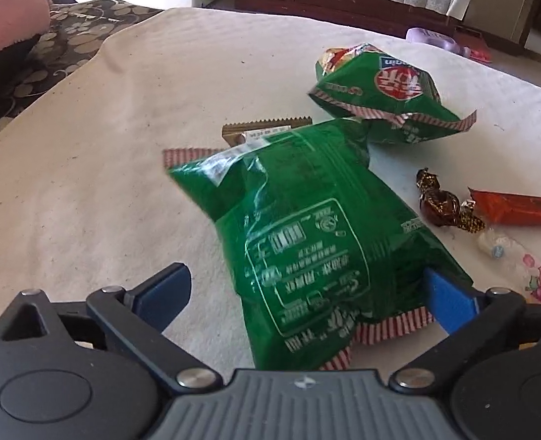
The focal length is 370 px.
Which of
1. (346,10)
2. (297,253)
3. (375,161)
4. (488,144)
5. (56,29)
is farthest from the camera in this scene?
(346,10)

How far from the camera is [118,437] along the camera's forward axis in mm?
47

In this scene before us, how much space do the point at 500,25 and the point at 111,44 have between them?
2.232 metres

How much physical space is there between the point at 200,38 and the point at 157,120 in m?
0.172

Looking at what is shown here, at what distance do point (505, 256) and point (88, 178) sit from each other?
0.919ft

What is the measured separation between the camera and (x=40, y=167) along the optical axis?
0.785 ft

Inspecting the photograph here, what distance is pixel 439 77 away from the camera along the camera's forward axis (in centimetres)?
35.9

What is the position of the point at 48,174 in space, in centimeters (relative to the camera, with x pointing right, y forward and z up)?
(-16.5, 23.6, 2.8)

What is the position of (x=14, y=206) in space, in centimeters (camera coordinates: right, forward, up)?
(-18.1, 21.4, 0.4)

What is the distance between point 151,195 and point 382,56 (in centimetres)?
18.2

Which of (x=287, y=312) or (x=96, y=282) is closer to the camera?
(x=287, y=312)

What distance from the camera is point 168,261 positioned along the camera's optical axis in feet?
0.648

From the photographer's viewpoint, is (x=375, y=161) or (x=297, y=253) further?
(x=375, y=161)

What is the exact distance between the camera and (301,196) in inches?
5.14

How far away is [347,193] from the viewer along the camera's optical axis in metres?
0.134

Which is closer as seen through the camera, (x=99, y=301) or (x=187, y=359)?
(x=187, y=359)

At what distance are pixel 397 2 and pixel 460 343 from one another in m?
1.846

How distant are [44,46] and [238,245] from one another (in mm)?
457

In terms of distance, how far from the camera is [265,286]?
0.422ft

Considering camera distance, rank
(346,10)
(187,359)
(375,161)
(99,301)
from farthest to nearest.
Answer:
1. (346,10)
2. (375,161)
3. (99,301)
4. (187,359)

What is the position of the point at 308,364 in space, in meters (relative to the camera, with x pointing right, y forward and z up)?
(0.013, 0.129, -0.054)

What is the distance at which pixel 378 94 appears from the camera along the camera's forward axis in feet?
0.717

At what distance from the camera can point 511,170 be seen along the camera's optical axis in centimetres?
26.3
